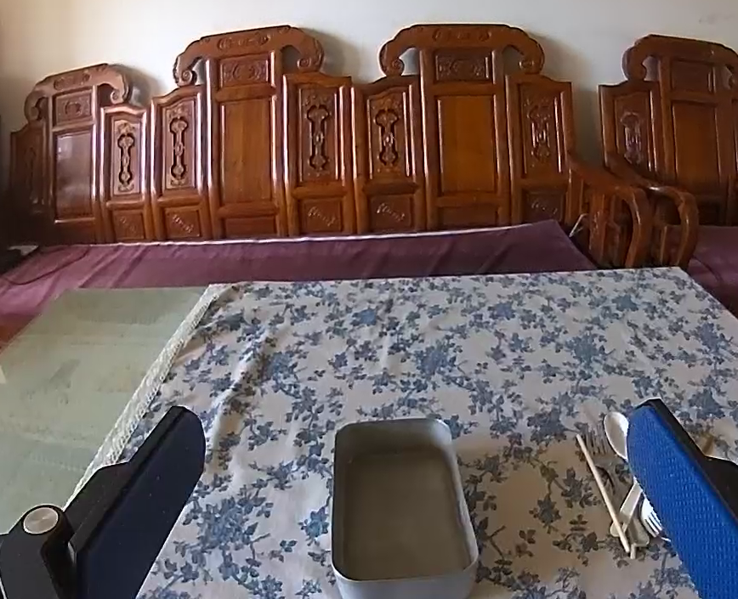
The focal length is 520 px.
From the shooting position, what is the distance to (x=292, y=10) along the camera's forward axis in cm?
151.1

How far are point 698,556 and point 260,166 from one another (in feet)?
5.520

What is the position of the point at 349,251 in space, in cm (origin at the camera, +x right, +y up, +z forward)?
(-5.5, 13.8, 149.1)

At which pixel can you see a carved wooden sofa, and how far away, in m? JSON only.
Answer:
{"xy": [290, 160], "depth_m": 1.620}

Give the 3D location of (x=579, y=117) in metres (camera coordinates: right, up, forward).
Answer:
(0.696, 0.602, 1.565)

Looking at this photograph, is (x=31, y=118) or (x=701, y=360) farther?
(x=31, y=118)

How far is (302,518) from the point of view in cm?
50.7

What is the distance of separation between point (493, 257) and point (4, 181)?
6.259ft

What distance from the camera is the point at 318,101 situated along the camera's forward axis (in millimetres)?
1574

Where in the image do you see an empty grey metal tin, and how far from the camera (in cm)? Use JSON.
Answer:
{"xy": [405, 512], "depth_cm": 50.4}

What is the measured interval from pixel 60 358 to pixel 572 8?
1.716 meters

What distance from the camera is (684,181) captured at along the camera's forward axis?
150.2 centimetres

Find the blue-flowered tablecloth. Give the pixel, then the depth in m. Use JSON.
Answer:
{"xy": [460, 347], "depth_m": 0.785}

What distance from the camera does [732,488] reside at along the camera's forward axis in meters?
0.073

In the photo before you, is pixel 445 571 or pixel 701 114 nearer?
pixel 445 571

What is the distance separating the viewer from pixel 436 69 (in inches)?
59.67

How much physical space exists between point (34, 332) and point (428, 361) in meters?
0.768

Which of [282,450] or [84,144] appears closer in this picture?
[282,450]

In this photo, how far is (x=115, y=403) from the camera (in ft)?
2.279

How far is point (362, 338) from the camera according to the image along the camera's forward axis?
2.716ft
